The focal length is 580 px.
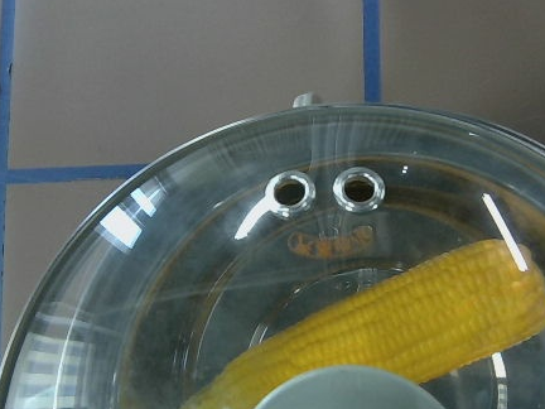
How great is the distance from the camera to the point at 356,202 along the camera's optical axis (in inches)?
10.00

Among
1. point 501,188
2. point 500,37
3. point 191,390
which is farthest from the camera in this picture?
point 500,37

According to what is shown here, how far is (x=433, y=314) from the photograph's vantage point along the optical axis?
0.241 metres

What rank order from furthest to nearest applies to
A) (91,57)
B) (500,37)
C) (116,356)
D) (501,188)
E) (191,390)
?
(91,57), (500,37), (191,390), (116,356), (501,188)

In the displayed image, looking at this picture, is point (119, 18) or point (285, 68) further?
point (119, 18)

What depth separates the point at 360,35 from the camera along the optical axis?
0.365 meters

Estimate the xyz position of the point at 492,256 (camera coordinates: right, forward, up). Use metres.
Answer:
(0.092, 0.239, -0.022)

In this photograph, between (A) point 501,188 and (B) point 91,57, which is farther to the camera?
(B) point 91,57

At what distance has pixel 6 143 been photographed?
15.60 inches

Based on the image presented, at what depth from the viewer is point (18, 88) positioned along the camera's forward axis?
401mm

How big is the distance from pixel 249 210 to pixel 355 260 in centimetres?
5.8

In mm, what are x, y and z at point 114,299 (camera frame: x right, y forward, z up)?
(-62, 232, -38)

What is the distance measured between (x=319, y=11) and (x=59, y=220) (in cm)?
21.2

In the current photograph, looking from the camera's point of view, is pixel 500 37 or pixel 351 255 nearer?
pixel 351 255

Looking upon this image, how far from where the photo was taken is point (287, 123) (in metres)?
0.232

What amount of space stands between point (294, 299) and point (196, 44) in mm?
189

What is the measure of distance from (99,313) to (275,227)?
0.082 metres

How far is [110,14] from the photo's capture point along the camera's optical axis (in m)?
0.397

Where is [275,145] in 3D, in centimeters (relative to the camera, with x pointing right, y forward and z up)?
(0.1, 23.6, 2.4)

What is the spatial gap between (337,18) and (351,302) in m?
0.199

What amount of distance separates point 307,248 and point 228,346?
60mm

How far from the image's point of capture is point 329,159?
0.240m

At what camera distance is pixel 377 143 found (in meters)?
0.234
